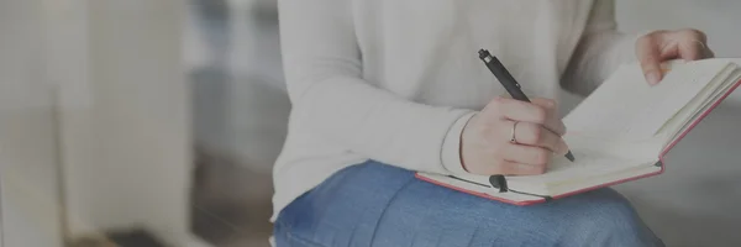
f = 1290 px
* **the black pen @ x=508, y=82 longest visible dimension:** 0.14 meters.
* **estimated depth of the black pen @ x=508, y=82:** 1.21 meters.
